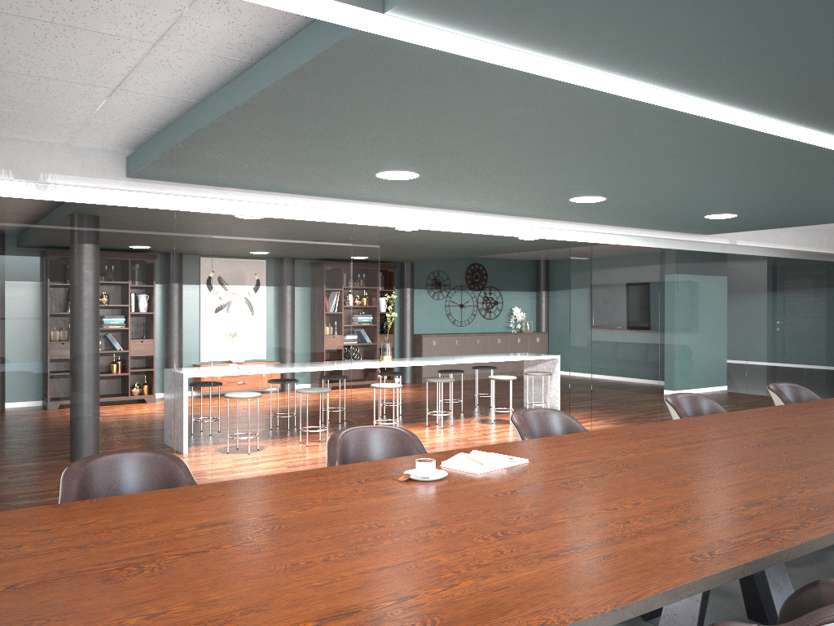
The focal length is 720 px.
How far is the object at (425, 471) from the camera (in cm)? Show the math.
Edge pixels: (403, 473), (447, 473)
True size ≈ 14.6 cm
Size in the image = 447 - 403 = 44 px
Distance = focal length · true size / size in the image = 720 · 14.6 / 44 = 238.9 cm
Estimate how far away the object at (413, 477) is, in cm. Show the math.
Edge pixels: (398, 478), (431, 477)
True size ≈ 10.9 cm
Size in the image = √((431 - 398)² + (478 - 477)²) = 33 px
Distance = focal length · true size / size in the image = 720 · 10.9 / 33 = 237.8 cm
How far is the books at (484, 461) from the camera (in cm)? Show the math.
Edge pixels: (441, 466), (528, 460)
True size ≈ 31.4 cm
Size in the image = √((528 - 441)² + (466 - 460)²) = 87 px
Distance = focal length · true size / size in the image = 720 · 31.4 / 87 = 259.9 cm
